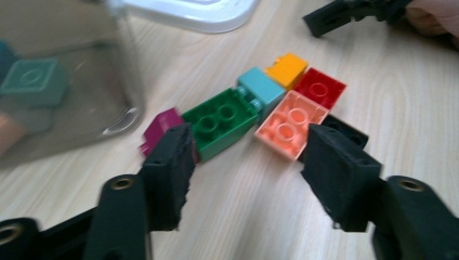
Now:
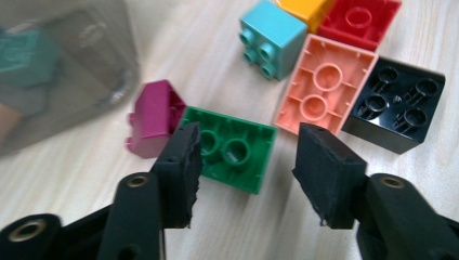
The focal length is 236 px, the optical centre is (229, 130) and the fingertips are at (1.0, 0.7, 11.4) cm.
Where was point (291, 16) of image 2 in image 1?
[275, 82]
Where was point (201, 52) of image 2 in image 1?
[199, 96]
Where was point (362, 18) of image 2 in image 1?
[321, 91]
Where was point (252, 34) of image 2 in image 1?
[245, 90]
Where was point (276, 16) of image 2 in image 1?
[264, 80]
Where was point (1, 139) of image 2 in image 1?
[1, 151]
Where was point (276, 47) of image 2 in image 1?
[262, 103]
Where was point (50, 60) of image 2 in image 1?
[62, 86]
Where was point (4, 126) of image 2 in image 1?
[5, 141]
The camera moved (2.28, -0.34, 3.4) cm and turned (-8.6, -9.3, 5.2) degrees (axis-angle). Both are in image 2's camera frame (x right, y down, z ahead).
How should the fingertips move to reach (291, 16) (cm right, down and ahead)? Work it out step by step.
Match in image 1: (275, 82)
Lens distortion: small
Without the rotation = (275, 82) rotated by (8.6, 9.3, -5.2) degrees = (313, 34)
Disparity in x = 313 − 291 = 22 px
Pixels from centre = 313 − 229 = 84 px
Depth = (focal length × move right − pixels from centre × move ahead) ÷ disparity = (236 × 2.28 − 84 × 3.4) ÷ 22 = (538.08 − 285.6) ÷ 22 = 252.48 ÷ 22 = 11.5 cm
Right of the camera = (x − centre x) × depth ÷ focal length = (291 − 229) × 11.5 ÷ 236 = 3.0 cm
Down from the camera = (y − centre y) × depth ÷ focal length = (16 − 130) × 11.5 ÷ 236 = -5.6 cm
From the fingertips = (right, down, depth) − fingertips = (3.0, -5.6, 11.5) − (1.0, 0.7, 11.4) = (2.0, -6.3, 0.1) cm
Between the fingers? no
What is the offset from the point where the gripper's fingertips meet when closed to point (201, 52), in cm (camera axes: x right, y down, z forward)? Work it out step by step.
Match in image 1: (199, 96)
Lens distortion: small
Without the rotation = (199, 96) rotated by (8.6, 9.3, -5.2) degrees = (232, 60)
Disparity in x = 232 − 201 = 31 px
Pixels from centre = 232 − 229 = 3 px
Depth = (focal length × move right − pixels from centre × move ahead) ÷ disparity = (236 × 2.28 − 3 × 3.4) ÷ 31 = (538.08 − 10.2) ÷ 31 = 527.88 ÷ 31 = 17.0 cm
Right of the camera = (x − centre x) × depth ÷ focal length = (201 − 229) × 17.0 ÷ 236 = -2.0 cm
Down from the camera = (y − centre y) × depth ÷ focal length = (52 − 130) × 17.0 ÷ 236 = -5.6 cm
From the fingertips = (right, down, depth) − fingertips = (-2.0, -5.6, 17.0) − (1.0, 0.7, 11.4) = (-3.0, -6.3, 5.6) cm
Between the fingers? no
